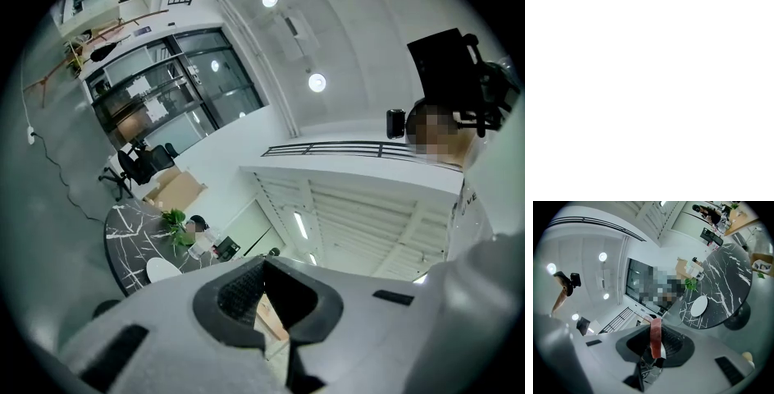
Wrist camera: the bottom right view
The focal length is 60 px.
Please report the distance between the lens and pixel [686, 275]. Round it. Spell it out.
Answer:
Two hundred fifty-eight centimetres
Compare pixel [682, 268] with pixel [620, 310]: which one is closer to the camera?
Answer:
Pixel [682, 268]
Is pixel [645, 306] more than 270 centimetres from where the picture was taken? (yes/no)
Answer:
Yes
